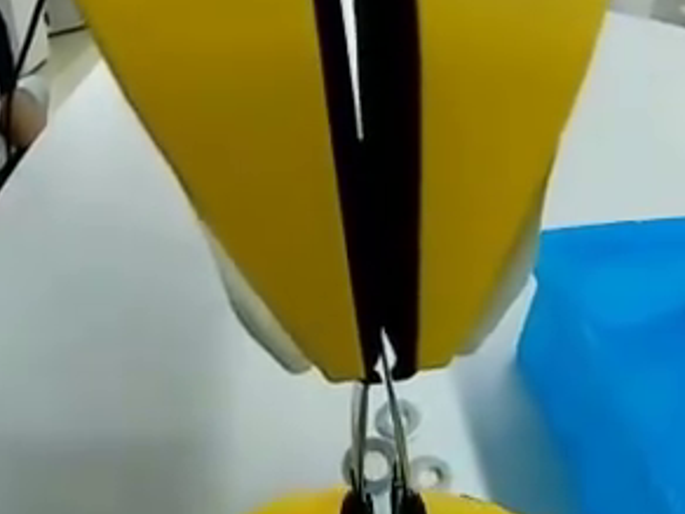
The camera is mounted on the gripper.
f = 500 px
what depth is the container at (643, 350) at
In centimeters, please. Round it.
17
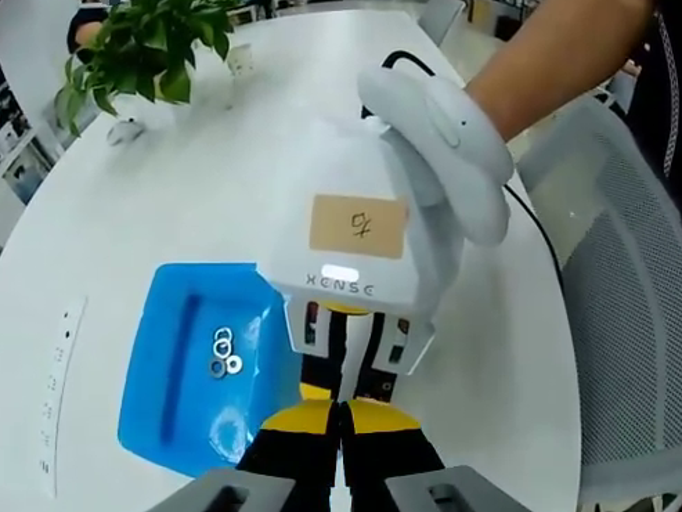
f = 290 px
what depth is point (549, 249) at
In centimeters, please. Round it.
27
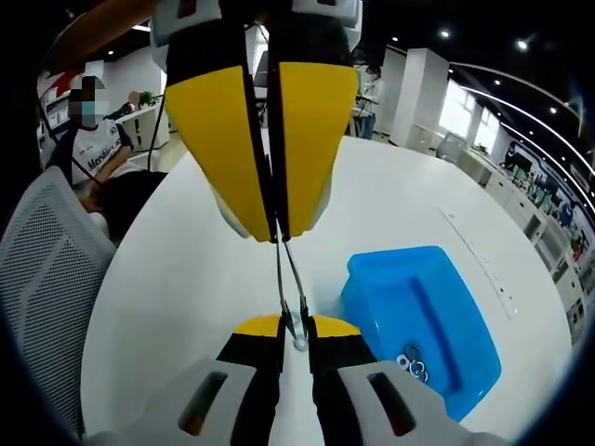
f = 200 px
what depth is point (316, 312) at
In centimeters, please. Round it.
17
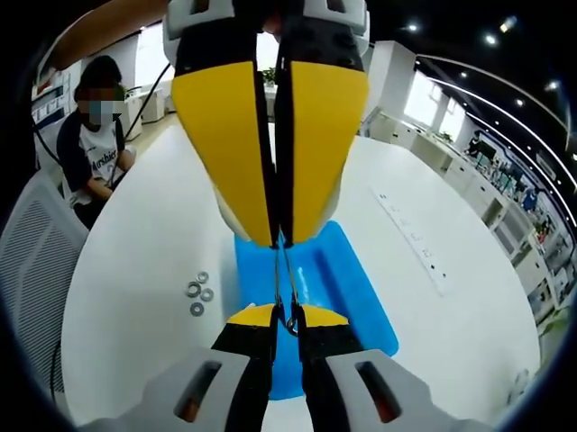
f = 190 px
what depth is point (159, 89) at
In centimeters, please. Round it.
257
